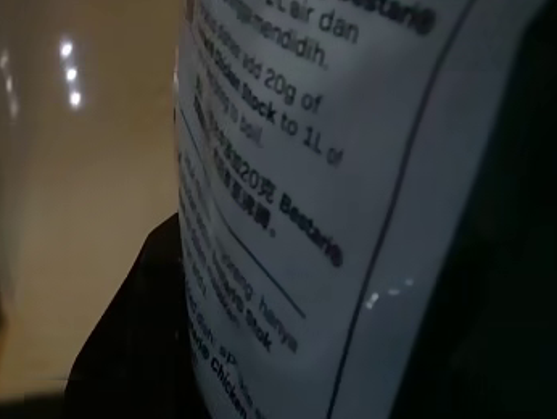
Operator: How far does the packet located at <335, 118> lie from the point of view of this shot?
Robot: Roughly 2.2 in from the viewpoint.
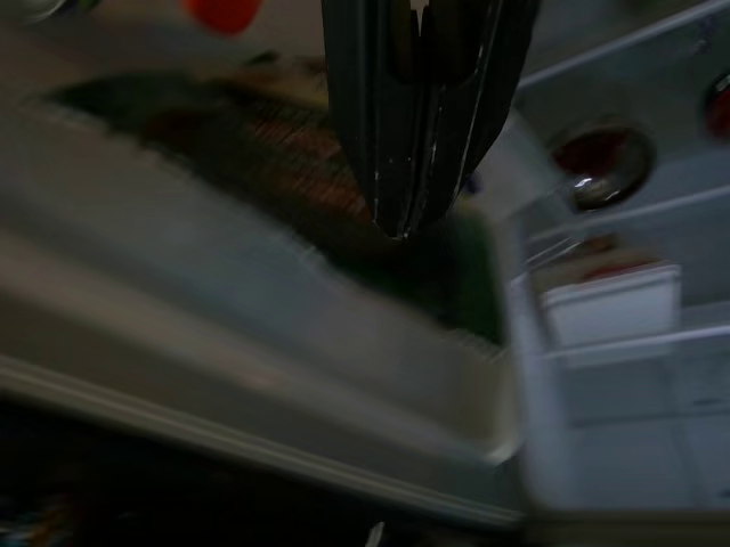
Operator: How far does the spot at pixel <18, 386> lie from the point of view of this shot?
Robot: Roughly 6.0 in from the viewpoint.
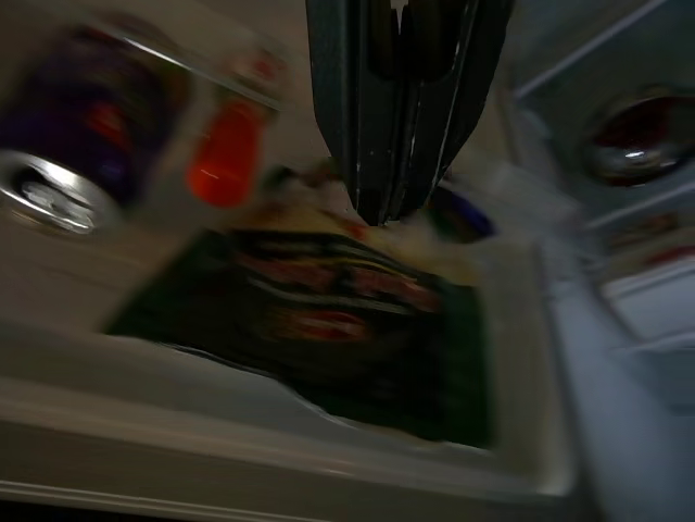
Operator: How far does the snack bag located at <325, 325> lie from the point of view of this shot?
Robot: Roughly 7.9 in from the viewpoint.
